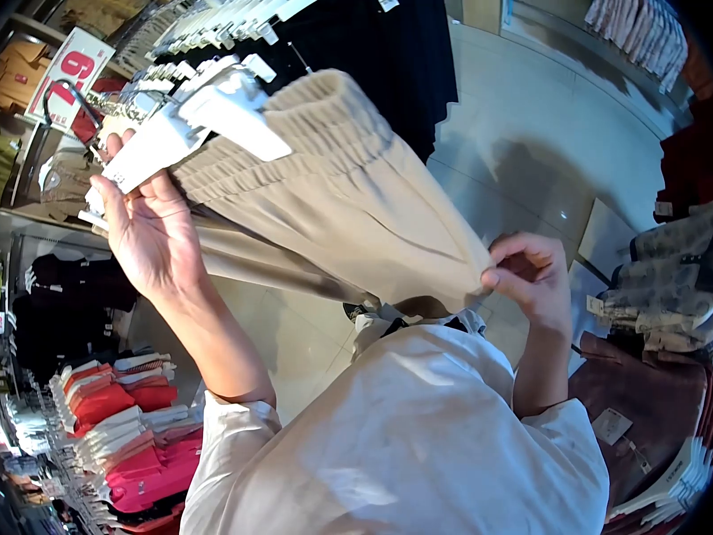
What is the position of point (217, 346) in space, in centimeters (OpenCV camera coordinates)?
(-14.5, 8.3, 25.4)

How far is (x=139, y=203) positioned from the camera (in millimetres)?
182

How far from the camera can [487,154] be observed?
1.387 metres

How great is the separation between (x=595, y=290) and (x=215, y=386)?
1654mm

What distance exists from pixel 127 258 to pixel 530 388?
47.3 centimetres

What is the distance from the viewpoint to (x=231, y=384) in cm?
29.2

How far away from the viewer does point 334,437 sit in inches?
9.39

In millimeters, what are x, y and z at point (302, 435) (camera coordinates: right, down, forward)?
(-55, 176, 246)

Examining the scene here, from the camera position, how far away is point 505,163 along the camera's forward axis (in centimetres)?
136.0

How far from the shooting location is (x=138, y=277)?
16.9 cm

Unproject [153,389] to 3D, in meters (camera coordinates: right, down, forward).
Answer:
(-0.999, 0.604, 0.993)

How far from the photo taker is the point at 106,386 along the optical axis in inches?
27.83

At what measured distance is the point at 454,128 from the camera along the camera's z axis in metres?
1.433

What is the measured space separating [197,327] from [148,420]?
3.738ft

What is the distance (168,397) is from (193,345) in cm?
135.9

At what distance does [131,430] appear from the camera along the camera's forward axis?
666mm

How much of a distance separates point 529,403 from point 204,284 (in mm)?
425

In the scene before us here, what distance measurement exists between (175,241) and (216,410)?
0.728ft
